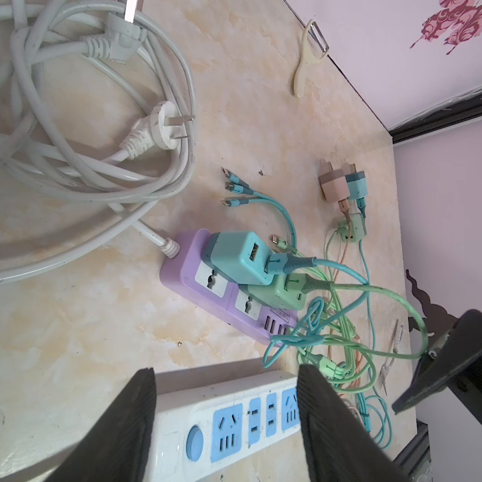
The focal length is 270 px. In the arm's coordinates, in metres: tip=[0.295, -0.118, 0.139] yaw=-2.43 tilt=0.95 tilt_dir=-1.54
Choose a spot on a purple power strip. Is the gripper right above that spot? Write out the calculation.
Purple power strip: pixel (186, 275)
Going straight down, the gripper lands at: (98, 339)
Error right in the picture ≈ 0.051 m
Error up in the picture ≈ 0.042 m
Picture right, in the arm's axes = (cos(yaw), sin(yaw)) = (cos(-2.43), sin(-2.43)) = (-0.757, -0.653)
Picture up, in the arm's axes = (-sin(yaw), cos(yaw)) = (0.653, -0.757)
Move = error right · picture right + error up · picture up = 0.051 · (-0.757, -0.653) + 0.042 · (0.653, -0.757) = (-0.011, -0.065) m
Goal = tip + move = (0.295, -0.118) + (-0.011, -0.065) = (0.284, -0.183) m
Length of the move = √((-0.011)² + (-0.065)²) = 0.066 m
Lined up (within 0.02 m)? 0.066 ≥ 0.02, so no
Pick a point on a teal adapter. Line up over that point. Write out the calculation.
Teal adapter: pixel (237, 253)
Going straight down, the gripper lands at: (98, 339)
Error right in the picture ≈ 0.064 m
Error up in the picture ≈ 0.054 m
Picture right, in the arm's axes = (cos(yaw), sin(yaw)) = (cos(-2.43), sin(-2.43)) = (-0.757, -0.653)
Picture up, in the arm's axes = (-sin(yaw), cos(yaw)) = (0.653, -0.757)
Move = error right · picture right + error up · picture up = 0.064 · (-0.757, -0.653) + 0.054 · (0.653, -0.757) = (-0.013, -0.083) m
Goal = tip + move = (0.295, -0.118) + (-0.013, -0.083) = (0.282, -0.201) m
Length of the move = √((-0.013)² + (-0.083)²) = 0.084 m
Lined up before moving (within 0.02 m)? 0.084 ≥ 0.02, so no
